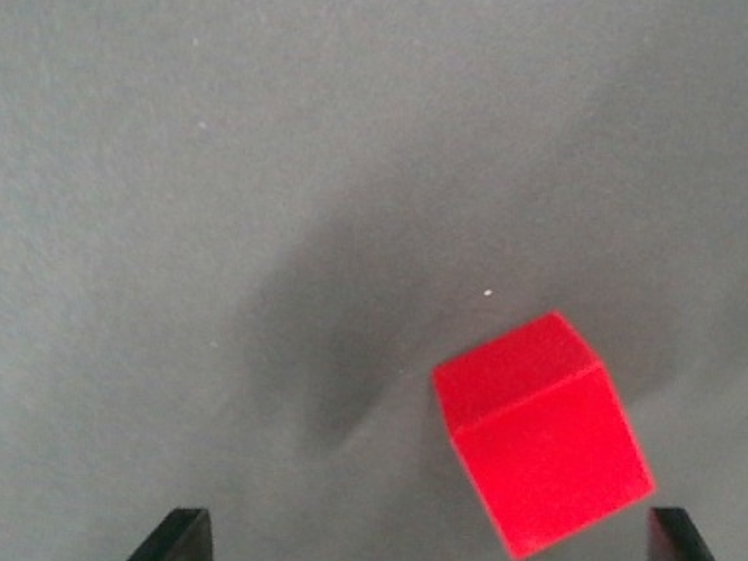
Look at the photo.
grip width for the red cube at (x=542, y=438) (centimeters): 3.4
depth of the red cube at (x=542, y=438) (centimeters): 15.5
